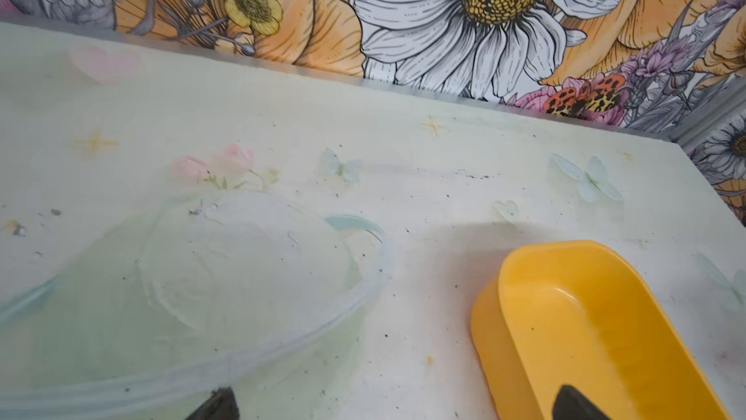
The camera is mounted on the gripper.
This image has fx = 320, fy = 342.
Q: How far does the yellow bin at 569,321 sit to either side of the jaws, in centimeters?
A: Right: 16.3 centimeters.
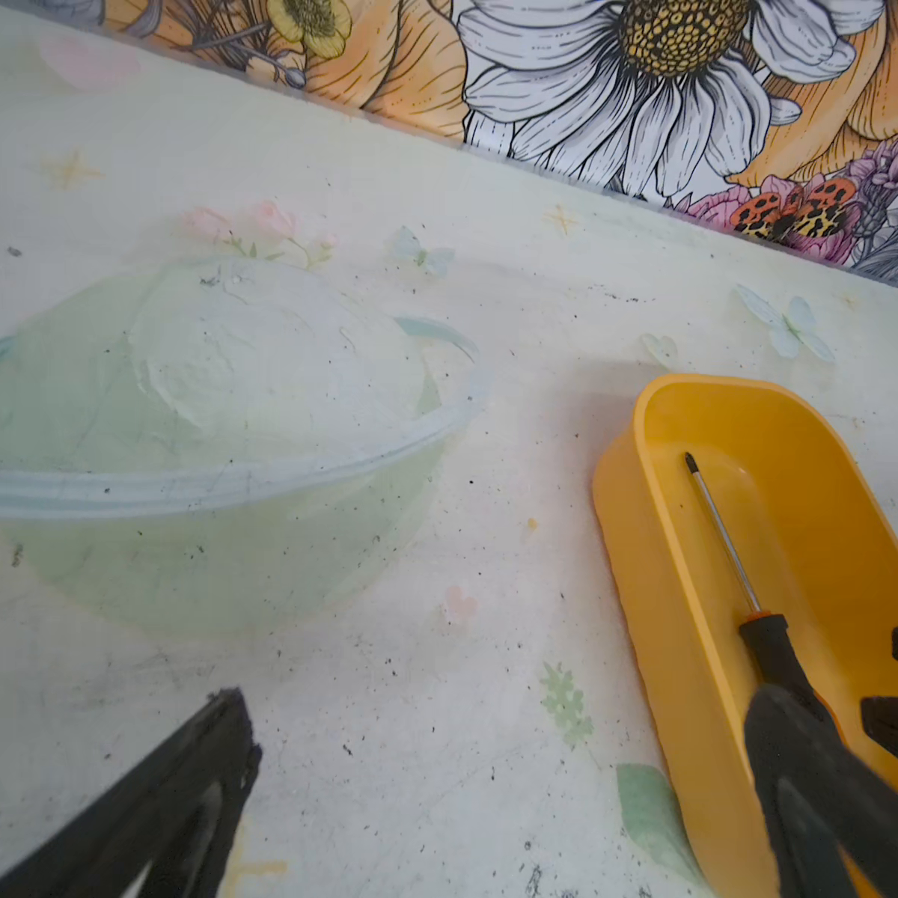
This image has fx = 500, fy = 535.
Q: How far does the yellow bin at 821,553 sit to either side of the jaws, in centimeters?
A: Right: 19.7 centimeters.
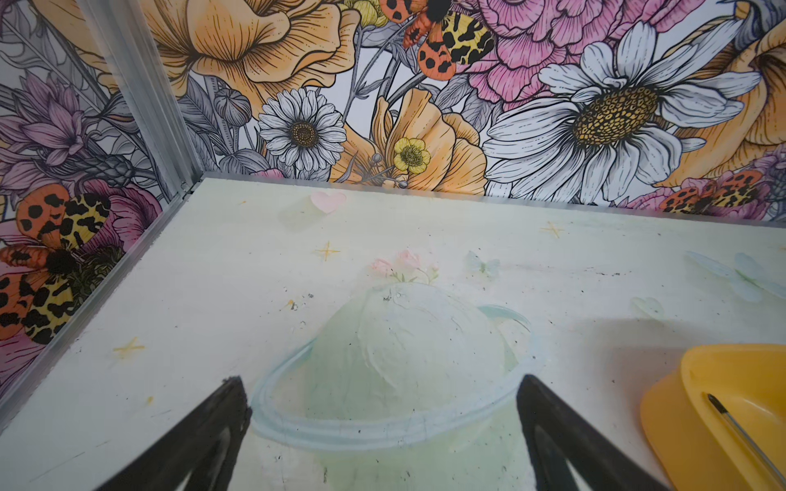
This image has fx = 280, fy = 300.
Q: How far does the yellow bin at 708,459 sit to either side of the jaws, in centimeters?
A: Right: 20.6 centimeters.
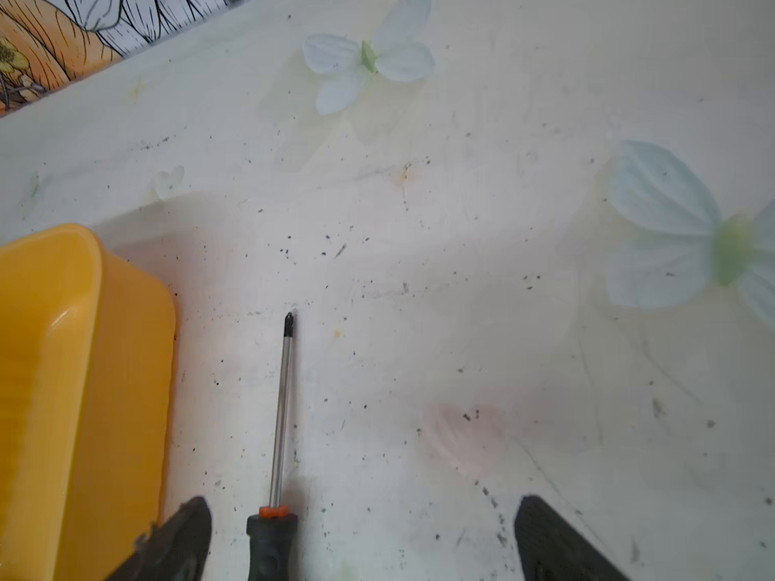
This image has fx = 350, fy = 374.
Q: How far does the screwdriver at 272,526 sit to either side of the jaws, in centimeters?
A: Left: 4.8 centimeters.
